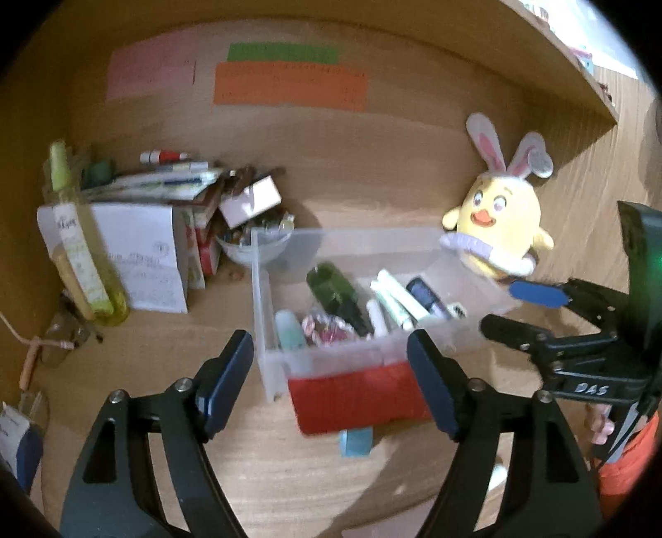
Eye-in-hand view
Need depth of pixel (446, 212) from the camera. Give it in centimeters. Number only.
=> 44.2
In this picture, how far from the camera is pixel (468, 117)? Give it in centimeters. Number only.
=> 32.3
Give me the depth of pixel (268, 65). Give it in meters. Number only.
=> 0.242
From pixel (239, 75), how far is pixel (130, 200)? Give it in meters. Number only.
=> 0.207
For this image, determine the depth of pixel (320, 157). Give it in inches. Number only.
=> 13.4
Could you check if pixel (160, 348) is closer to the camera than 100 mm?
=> no
